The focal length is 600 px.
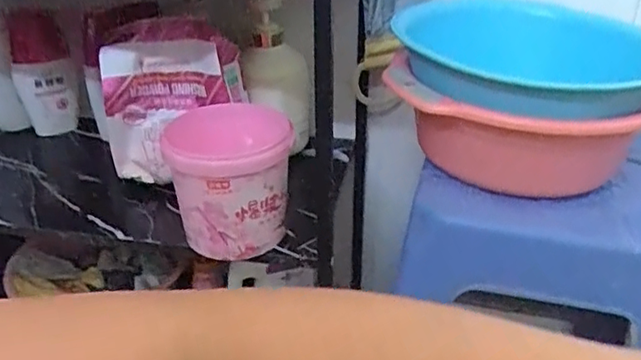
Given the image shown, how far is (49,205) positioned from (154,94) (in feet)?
0.638

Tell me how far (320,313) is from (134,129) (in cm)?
55.6

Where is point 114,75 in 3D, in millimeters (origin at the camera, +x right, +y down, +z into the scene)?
(-244, -124, 713)

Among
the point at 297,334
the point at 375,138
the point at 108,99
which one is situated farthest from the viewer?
the point at 375,138

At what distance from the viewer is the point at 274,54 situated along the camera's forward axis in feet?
2.628

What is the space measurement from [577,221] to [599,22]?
20.5 cm

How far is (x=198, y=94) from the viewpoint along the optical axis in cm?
72.5

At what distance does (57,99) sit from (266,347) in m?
0.760

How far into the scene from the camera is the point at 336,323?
0.250 m

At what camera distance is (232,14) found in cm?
63.1

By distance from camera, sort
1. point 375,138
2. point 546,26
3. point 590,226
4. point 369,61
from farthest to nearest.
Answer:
point 375,138, point 369,61, point 546,26, point 590,226

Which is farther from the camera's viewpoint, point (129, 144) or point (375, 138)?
point (375, 138)

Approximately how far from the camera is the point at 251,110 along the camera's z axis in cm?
68.7

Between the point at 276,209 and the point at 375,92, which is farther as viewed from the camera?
the point at 375,92

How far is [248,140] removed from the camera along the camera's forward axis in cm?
66.3

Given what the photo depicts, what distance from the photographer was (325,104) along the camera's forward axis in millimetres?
577

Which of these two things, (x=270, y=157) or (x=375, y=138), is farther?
(x=375, y=138)

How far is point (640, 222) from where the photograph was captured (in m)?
0.550

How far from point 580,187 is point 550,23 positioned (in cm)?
17.5

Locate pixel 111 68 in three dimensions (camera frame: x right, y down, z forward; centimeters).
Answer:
(-24.4, -13.1, 70.3)

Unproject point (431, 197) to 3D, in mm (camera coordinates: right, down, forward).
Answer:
(109, 17, 592)

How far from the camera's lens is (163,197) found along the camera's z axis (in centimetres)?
77.6

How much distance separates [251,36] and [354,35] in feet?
0.436
